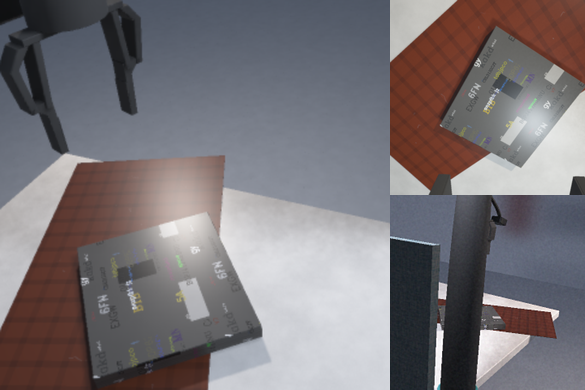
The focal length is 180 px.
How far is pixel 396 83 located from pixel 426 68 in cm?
7.1

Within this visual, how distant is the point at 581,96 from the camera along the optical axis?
354 mm

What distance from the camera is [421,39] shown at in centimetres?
34.2

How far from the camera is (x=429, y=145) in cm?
41.4

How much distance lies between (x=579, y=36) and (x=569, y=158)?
0.873ft

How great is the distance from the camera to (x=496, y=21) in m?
0.32

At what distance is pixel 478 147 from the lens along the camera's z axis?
0.41 m

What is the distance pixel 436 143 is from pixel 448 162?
0.06 m

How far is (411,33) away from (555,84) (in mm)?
282

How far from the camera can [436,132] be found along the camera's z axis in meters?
0.40

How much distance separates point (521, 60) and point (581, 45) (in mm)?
118

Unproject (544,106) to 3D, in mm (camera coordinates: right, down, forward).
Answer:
(110, 18, 342)

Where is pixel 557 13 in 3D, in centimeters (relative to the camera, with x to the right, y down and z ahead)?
(12.3, -14.9, 30.9)

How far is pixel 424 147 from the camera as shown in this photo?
1.364 feet

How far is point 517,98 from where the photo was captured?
34.1 cm

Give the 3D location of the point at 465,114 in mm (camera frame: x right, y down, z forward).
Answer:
(-43, 33, 360)

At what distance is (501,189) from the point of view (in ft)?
1.45
